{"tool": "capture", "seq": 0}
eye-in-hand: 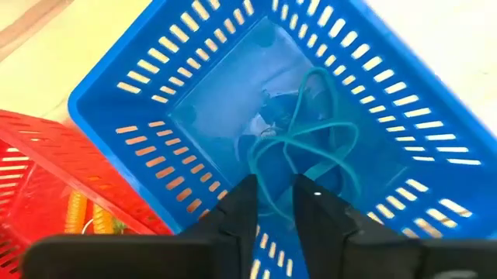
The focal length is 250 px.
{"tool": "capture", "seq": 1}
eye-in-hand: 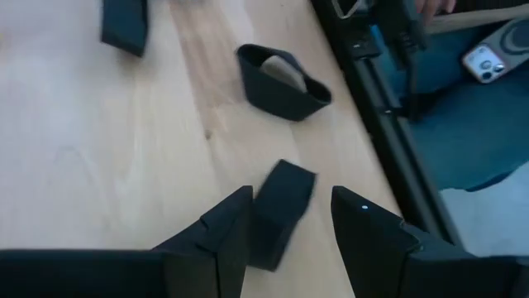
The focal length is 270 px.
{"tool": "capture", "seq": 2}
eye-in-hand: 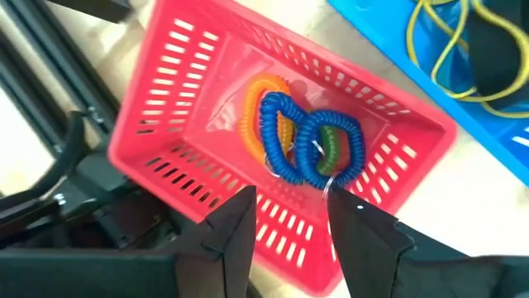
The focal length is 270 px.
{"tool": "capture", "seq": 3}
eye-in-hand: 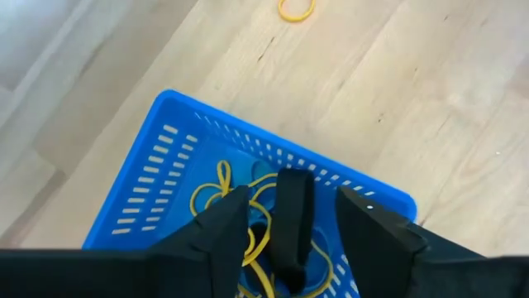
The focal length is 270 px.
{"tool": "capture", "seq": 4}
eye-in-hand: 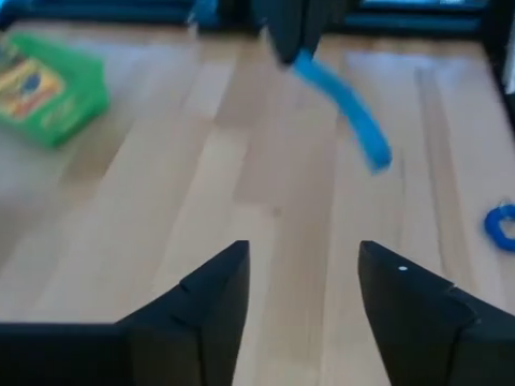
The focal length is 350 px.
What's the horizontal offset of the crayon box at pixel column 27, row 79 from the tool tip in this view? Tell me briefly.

294 mm to the left.

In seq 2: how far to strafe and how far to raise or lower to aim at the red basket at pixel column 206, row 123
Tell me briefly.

You'd go 56 mm to the left and 6 mm up.

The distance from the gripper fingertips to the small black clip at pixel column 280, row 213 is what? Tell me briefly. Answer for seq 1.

My estimate: 17 mm.

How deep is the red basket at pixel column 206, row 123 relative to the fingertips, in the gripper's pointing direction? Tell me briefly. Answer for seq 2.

Roughly 100 mm.

